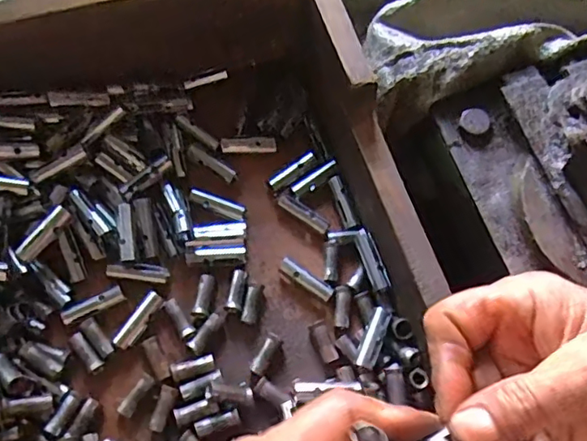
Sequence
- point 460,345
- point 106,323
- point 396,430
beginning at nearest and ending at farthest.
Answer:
point 396,430 → point 460,345 → point 106,323

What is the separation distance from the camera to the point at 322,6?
342 millimetres

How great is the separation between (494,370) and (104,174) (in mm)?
257

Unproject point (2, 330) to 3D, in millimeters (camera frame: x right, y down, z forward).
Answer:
(-164, 62, 318)

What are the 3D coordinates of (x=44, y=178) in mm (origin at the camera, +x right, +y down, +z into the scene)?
(-153, -26, 347)

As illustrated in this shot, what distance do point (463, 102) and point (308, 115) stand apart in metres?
0.104

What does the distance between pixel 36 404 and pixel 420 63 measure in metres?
0.305

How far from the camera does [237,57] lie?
1.289ft

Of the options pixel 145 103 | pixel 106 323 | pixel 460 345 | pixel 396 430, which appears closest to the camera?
pixel 396 430

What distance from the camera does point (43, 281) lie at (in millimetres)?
337

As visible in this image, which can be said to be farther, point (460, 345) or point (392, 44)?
point (392, 44)

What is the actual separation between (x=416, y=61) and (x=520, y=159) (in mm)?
92

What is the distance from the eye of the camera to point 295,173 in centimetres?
37.4

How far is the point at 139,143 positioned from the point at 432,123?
0.644 feet

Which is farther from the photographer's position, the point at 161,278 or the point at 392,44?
the point at 392,44

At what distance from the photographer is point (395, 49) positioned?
377mm

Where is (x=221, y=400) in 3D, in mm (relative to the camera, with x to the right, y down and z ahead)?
(-41, 102, 321)

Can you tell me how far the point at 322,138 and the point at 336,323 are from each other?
0.126 metres

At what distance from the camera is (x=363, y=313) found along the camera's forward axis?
347mm

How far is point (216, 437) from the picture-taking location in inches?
12.40

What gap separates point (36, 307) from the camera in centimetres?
33.2

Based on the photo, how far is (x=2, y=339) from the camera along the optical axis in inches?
12.55

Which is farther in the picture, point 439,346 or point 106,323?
point 106,323
